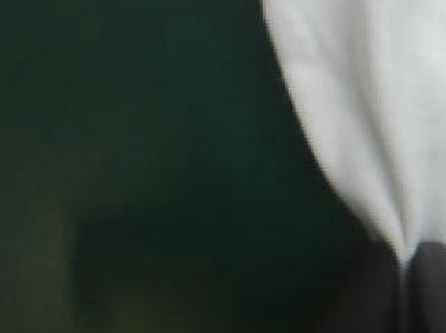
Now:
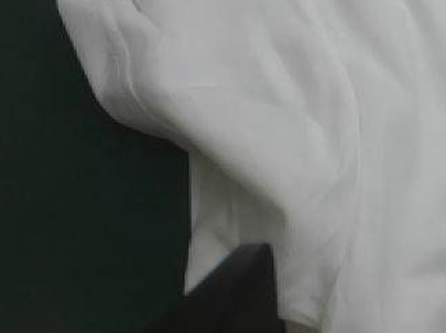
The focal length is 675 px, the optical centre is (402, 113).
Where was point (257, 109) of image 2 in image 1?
out of view
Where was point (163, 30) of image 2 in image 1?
out of view
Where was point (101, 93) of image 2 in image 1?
out of view
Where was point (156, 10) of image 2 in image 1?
out of view
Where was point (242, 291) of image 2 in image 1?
on the gripper
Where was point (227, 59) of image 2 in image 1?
out of view
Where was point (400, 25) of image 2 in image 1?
out of view
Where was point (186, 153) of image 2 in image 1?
out of view
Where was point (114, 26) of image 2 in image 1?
out of view
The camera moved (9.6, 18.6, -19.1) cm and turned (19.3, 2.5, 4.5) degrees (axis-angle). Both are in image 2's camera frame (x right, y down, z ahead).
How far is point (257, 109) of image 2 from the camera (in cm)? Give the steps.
Match in image 1: out of view, so can't triangulate
Depth ≈ 24.8 cm
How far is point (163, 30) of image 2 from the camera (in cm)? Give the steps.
Match in image 1: out of view, so can't triangulate
Depth ≈ 25.7 cm
